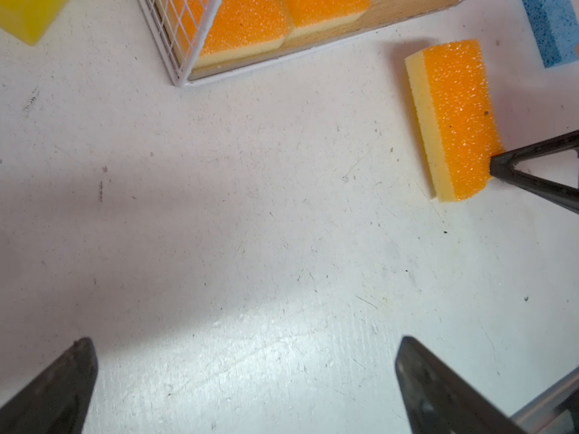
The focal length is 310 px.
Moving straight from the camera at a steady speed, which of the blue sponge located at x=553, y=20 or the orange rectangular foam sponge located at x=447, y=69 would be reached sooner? the orange rectangular foam sponge
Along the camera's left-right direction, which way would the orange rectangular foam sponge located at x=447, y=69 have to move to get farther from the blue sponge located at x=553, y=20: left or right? left
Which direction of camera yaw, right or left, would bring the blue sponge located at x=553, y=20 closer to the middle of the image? right
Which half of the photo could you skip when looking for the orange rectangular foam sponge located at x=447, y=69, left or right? left
